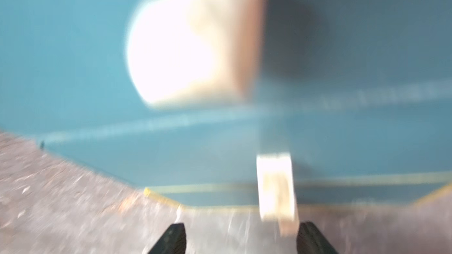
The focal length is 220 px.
With the gripper as reference, the small white handle seen at (278,191) sits to the right.
Looking through the camera, the small white handle seen at (278,191) is about 8.5cm away.
In the wrist camera image, the vertical offset of the small white handle seen at (278,191) from the gripper's pointing line is 2.4cm up.
